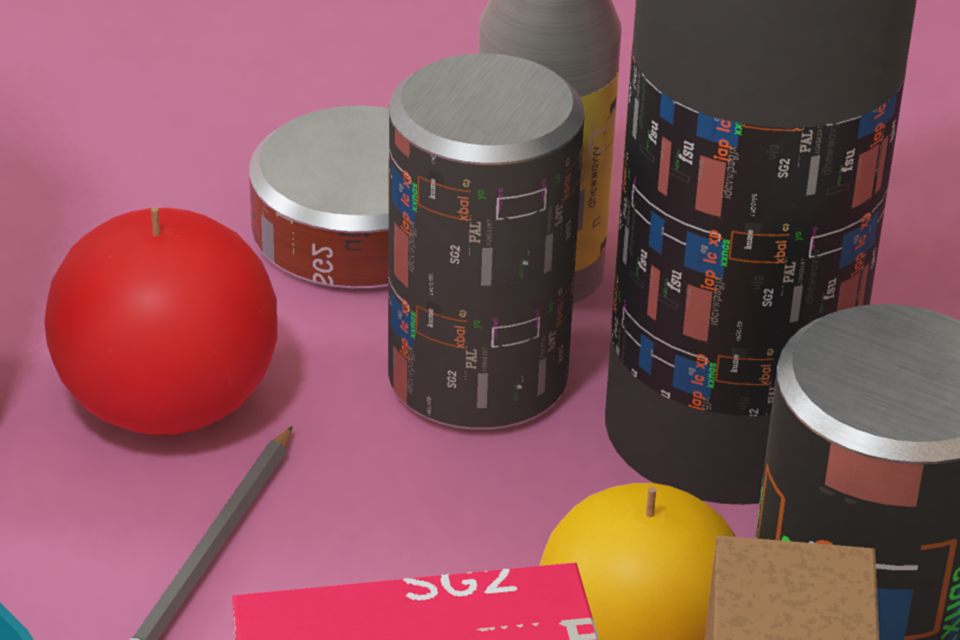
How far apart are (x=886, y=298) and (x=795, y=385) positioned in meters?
0.230

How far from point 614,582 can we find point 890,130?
0.562 ft

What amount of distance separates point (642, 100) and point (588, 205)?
0.444ft

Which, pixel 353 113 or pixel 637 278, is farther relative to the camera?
pixel 353 113

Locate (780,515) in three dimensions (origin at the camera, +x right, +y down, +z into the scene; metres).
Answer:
(0.092, 0.060, 0.740)

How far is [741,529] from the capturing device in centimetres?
83.1

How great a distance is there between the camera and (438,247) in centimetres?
82.0

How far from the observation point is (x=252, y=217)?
37.27 inches

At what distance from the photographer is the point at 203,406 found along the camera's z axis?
832 mm

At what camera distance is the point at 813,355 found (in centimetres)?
73.0

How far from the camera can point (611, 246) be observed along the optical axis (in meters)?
0.961

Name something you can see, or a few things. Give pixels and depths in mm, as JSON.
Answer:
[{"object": "can", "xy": [325, 197], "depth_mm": 922}]

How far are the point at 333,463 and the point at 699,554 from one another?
0.166m

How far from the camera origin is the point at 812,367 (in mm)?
726

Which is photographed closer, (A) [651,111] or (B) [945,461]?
(B) [945,461]

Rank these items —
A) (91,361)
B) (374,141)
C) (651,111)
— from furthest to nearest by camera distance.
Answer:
(374,141) → (91,361) → (651,111)

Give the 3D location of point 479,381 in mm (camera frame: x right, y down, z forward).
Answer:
(0, 22, 850)

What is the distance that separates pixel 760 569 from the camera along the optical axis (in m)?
0.680
